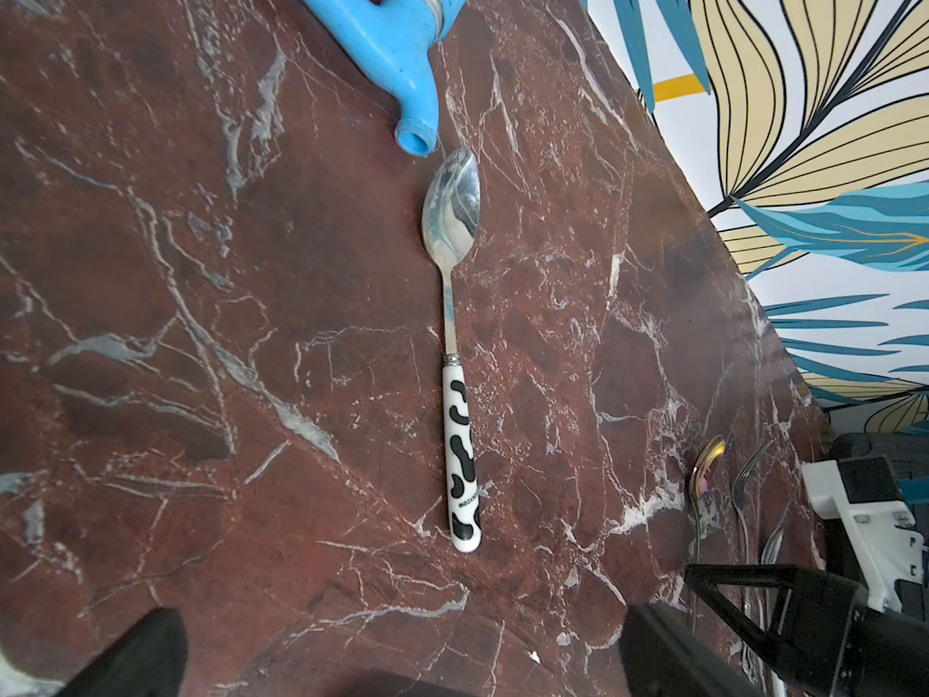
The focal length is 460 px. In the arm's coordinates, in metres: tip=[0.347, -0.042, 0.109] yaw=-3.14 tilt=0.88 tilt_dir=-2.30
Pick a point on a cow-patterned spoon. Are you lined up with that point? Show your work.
Cow-patterned spoon: pixel (460, 444)
Where the gripper would land if lowered straight down: (240, 543)
Error right in the image ≈ 0.097 m
Error up in the image ≈ 0.032 m
Image right, in the arm's axes = (cos(yaw), sin(yaw)) = (cos(-3.14), sin(-3.14)) = (-1.000, -0.002)
Image up, in the arm's axes = (-sin(yaw), cos(yaw)) = (0.002, -1.000)
Move = error right × image right + error up × image up = 0.097 × (-1.000, -0.002) + 0.032 × (0.002, -1.000) = (-0.097, -0.032) m
Goal = tip + move = (0.347, -0.042) + (-0.097, -0.032) = (0.250, -0.074) m
Distance to move = √((-0.097)² + (-0.032)²) = 0.102 m
Lined up (within 0.02 m)? 0.102 ≥ 0.02, so no
